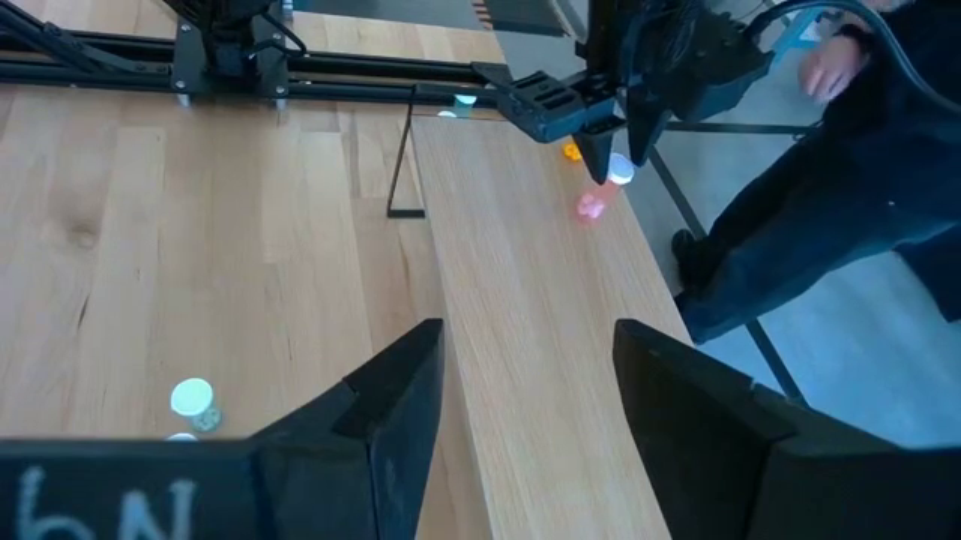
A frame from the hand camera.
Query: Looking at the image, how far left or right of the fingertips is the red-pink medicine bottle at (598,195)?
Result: 9.2 centimetres right
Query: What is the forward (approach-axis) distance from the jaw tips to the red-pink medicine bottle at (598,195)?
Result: ~31.9 centimetres
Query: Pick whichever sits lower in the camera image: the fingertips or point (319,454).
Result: point (319,454)
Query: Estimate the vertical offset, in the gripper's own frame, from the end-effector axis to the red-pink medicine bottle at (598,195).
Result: 3.3 centimetres down
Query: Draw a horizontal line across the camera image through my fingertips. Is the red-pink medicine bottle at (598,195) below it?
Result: no
